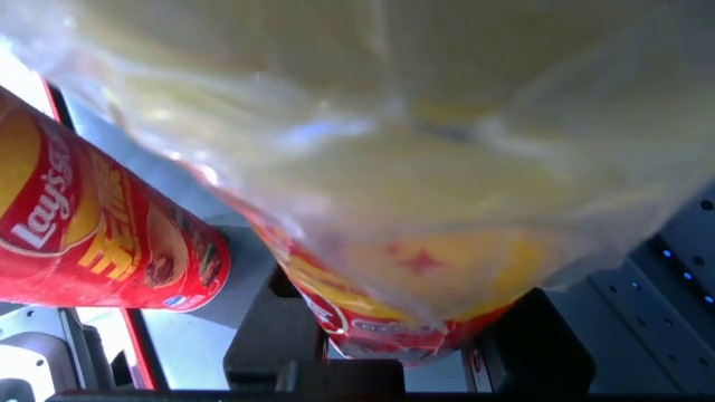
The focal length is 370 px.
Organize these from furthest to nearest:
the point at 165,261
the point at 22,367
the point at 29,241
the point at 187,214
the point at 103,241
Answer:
the point at 22,367
the point at 187,214
the point at 165,261
the point at 103,241
the point at 29,241

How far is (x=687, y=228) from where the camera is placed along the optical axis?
20.4 cm

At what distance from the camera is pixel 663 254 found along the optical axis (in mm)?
221

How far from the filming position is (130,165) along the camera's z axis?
0.997 feet

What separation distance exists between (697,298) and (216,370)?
1.001ft

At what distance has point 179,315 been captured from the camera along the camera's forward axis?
0.849 ft

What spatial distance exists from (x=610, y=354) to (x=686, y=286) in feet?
0.217

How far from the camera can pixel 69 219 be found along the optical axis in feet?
0.416

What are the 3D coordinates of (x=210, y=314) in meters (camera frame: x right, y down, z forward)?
(-0.103, 0.081, 0.259)

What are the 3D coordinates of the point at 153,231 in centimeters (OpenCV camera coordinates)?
(-10.0, 1.5, 18.0)

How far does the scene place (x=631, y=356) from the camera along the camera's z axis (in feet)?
0.808

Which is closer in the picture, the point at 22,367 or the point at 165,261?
the point at 165,261

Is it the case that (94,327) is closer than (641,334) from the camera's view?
No

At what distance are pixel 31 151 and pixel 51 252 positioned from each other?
3.5 cm

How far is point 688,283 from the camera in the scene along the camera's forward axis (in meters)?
0.217

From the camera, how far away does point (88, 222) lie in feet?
0.443

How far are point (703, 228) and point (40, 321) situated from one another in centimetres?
56.1

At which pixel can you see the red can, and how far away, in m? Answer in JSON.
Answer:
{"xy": [101, 246], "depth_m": 0.142}
